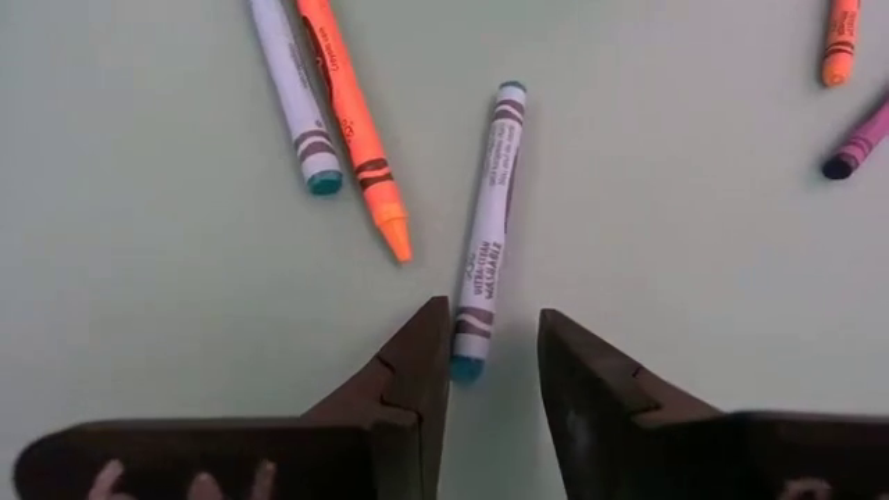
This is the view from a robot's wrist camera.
**Work out how much the end effector should move sideways and vertically to point at the teal crayon at (489, 209). Report lengths in mm.**
Left: 0 millimeters, up: 25 millimeters

